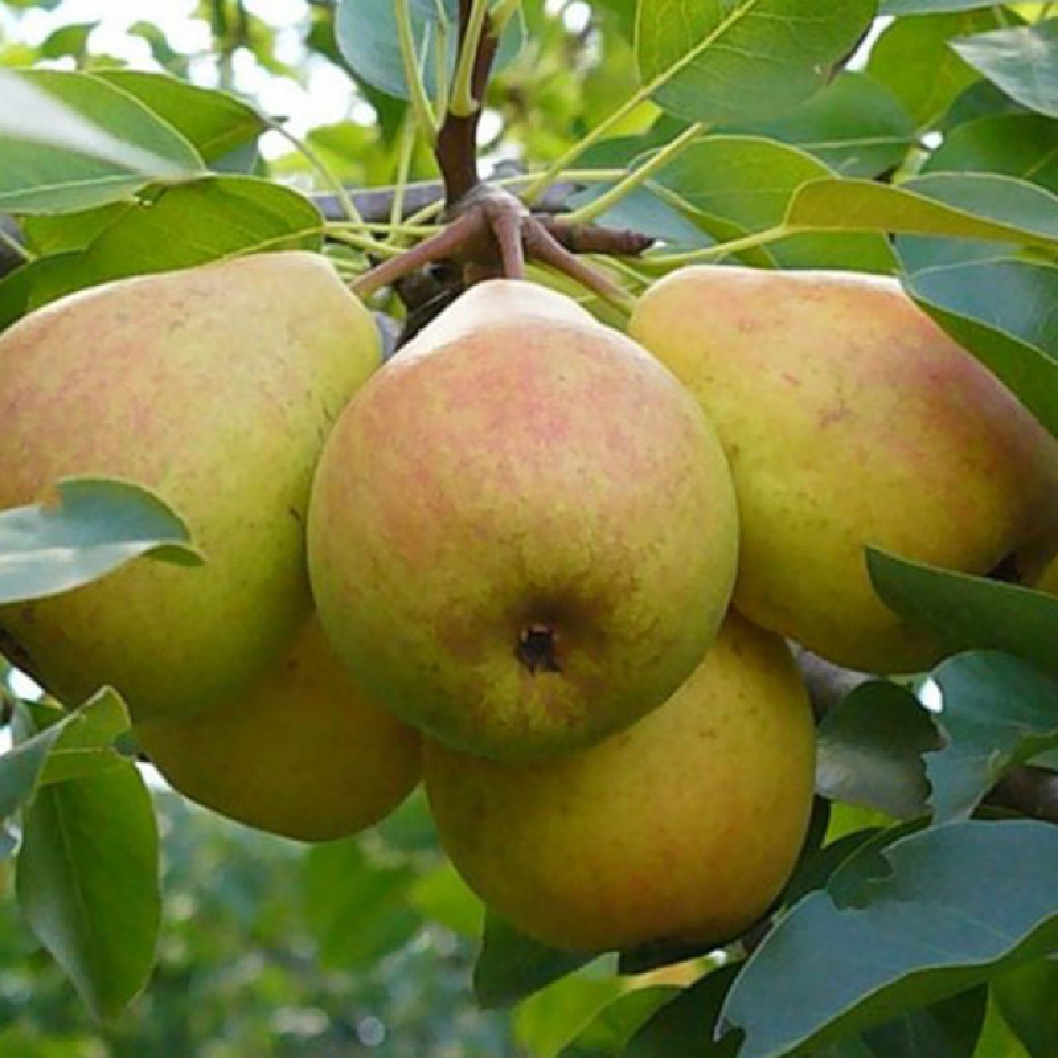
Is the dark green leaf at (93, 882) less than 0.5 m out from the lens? No
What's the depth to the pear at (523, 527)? About 0.593 m
